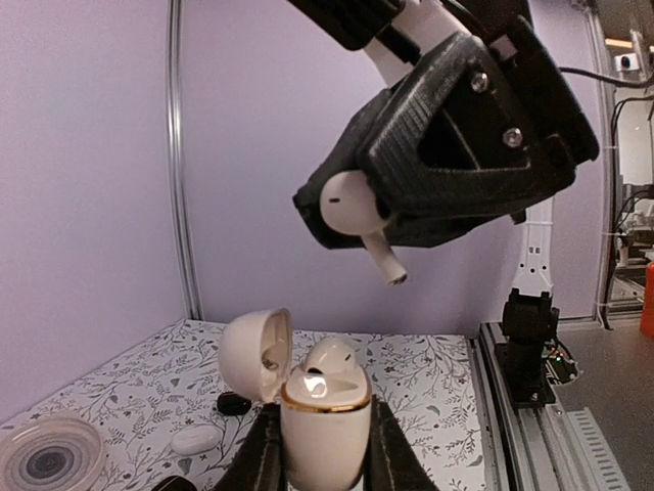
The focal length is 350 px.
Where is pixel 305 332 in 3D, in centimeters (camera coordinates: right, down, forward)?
(-4.2, 20.8, 76.6)

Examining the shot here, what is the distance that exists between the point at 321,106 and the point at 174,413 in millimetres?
656

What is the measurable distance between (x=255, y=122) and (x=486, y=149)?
74.5cm

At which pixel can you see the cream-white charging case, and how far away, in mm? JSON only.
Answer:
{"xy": [325, 430], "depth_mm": 66}

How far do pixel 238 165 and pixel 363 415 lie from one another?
796 mm

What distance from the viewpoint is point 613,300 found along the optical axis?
690mm

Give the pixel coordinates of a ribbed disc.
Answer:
(46, 460)

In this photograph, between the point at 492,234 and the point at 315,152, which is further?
the point at 315,152

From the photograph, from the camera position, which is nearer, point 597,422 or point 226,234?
point 597,422

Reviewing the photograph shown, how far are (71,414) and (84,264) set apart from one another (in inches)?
12.09

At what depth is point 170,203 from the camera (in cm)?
84.7

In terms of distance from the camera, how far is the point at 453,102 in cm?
10.4

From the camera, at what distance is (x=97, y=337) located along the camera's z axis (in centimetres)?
60.2

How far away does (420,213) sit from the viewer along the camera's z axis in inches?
2.96

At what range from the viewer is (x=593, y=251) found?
603 mm

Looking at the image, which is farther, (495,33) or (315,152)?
(315,152)

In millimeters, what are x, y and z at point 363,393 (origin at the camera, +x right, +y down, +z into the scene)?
(9, 34, 73)

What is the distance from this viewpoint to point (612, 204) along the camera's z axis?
1.841ft

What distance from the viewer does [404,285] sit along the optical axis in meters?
0.735
